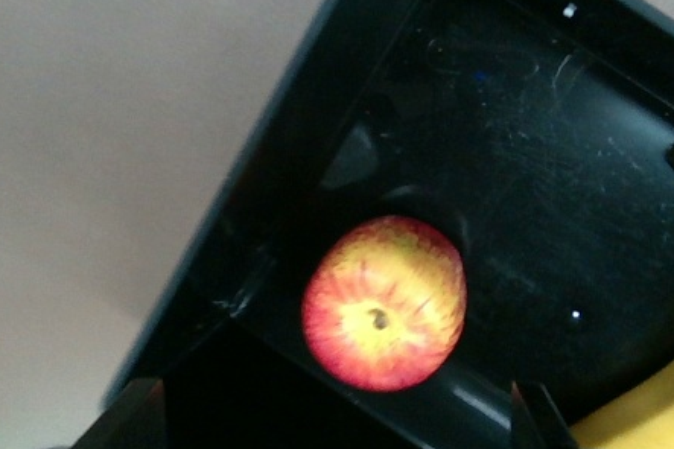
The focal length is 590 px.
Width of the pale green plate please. Not in frame
Before I do anything, I need to know how wide the apple is. 0.066 meters
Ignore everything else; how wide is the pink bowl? No pink bowl visible
